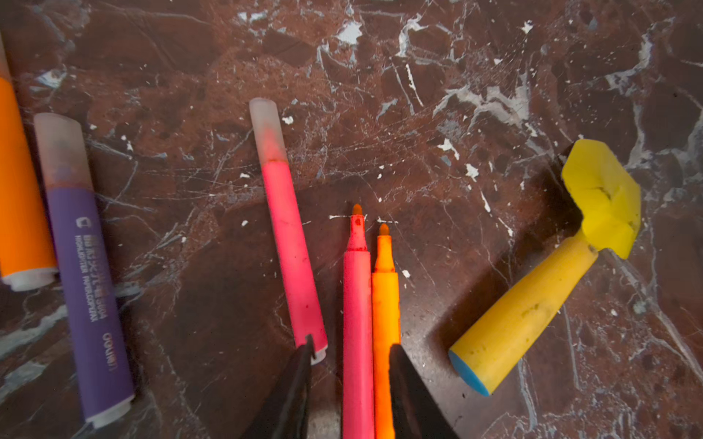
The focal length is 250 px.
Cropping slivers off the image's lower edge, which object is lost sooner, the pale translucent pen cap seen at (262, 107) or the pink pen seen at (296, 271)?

The pink pen

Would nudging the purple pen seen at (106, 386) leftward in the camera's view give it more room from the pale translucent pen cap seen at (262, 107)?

Yes

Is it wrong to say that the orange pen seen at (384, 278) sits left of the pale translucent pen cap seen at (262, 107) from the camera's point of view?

Yes

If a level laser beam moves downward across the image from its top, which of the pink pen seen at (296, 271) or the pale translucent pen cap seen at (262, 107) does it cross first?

The pale translucent pen cap

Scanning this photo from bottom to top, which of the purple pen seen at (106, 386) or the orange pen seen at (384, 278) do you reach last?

The orange pen

